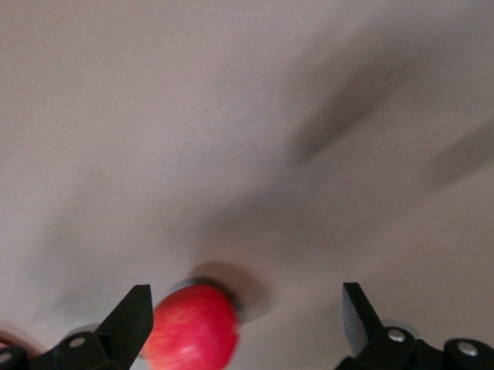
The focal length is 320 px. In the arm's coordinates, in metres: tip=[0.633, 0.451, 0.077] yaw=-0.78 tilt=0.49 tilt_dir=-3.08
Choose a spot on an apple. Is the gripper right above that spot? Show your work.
Apple: pixel (195, 332)
Where the gripper would land: (287, 210)
Error right in the image ≈ -0.056 m
Error up in the image ≈ -0.092 m
Image right, in the arm's axes = (cos(yaw), sin(yaw)) = (cos(-0.78), sin(-0.78)) = (0.711, -0.703)
Image up, in the arm's axes = (-sin(yaw), cos(yaw)) = (0.703, 0.711)
Move = error right * image right + error up * image up = -0.056 * (0.711, -0.703) + (-0.092) * (0.703, 0.711) = (-0.104, -0.026) m
New position = tip + move = (0.633, 0.451) + (-0.104, -0.026) = (0.529, 0.425) m
Distance to move = sqrt((-0.104)^2 + (-0.026)^2) = 0.107 m
Lined up (within 0.02 m)? 0.107 >= 0.02, so no
